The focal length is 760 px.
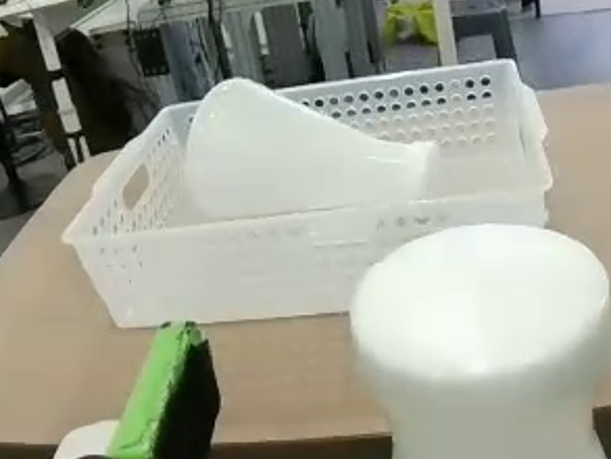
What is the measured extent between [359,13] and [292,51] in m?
0.299

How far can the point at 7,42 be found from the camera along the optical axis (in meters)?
2.498

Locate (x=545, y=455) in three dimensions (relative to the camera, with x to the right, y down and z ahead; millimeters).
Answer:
(45, 45, 138)

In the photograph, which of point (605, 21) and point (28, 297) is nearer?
point (28, 297)

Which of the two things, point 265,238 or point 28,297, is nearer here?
point 265,238

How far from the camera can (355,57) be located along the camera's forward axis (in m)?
2.473

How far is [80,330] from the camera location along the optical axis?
493 mm

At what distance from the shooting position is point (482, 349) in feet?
0.432

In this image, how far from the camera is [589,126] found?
0.594 metres

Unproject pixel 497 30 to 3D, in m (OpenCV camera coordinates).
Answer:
(0.700, -0.732, 2.659)

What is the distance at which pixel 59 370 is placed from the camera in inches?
18.08

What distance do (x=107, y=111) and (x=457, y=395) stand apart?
2804 mm

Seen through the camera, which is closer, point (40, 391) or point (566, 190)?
point (40, 391)

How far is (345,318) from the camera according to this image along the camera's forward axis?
1.467 feet

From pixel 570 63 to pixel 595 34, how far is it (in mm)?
440

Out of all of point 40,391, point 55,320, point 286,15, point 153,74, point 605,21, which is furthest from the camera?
point 605,21

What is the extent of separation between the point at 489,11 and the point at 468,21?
87 mm

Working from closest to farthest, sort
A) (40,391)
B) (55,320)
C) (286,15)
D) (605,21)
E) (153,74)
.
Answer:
1. (40,391)
2. (55,320)
3. (153,74)
4. (286,15)
5. (605,21)

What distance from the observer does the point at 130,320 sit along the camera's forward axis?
1.561ft

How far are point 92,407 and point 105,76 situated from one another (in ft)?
7.896

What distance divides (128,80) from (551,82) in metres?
1.699

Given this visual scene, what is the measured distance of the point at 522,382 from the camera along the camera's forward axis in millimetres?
129

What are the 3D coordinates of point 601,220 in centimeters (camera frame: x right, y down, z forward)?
(19.4, -0.4, 47.3)
